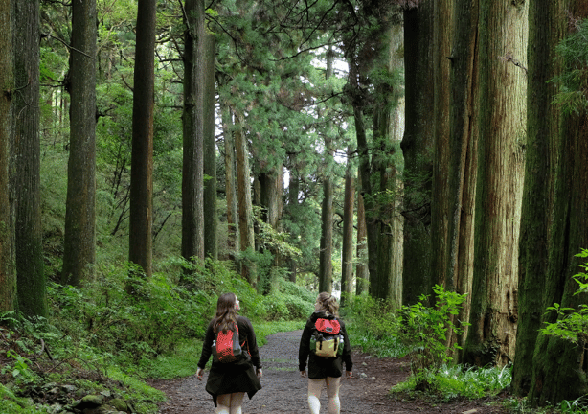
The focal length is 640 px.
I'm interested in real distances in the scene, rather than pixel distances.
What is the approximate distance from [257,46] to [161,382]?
36.6ft

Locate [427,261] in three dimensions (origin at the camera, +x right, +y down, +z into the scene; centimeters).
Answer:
(274, 110, 1316)

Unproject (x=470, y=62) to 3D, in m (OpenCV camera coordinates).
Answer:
(2.82, -2.30, 10.12)

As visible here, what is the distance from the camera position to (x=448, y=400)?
25.8 ft

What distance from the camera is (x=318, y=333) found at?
6651mm

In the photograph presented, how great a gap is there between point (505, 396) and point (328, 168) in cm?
2399

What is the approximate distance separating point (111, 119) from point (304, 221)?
22415 mm

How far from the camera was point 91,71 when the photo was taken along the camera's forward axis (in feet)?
41.0

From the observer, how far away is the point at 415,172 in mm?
12850

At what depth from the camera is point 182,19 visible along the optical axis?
18.1 m

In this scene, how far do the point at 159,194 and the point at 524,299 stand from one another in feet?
57.1

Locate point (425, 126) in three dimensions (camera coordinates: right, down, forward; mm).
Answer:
(2681, -1650, 12950)

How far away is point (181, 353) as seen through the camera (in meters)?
12.0

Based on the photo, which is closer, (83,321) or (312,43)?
(83,321)

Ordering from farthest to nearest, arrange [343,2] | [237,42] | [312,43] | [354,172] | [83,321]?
[354,172] > [312,43] > [237,42] > [343,2] > [83,321]

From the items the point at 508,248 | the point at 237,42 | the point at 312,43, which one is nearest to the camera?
the point at 508,248

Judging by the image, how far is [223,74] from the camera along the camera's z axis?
862 inches

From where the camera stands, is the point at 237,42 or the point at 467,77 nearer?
the point at 467,77

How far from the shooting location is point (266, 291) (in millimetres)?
32837

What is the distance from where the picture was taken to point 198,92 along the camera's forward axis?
15784mm

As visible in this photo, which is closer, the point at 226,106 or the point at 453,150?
the point at 453,150

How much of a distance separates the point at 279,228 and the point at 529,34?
29467 millimetres

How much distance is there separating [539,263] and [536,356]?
3.58ft
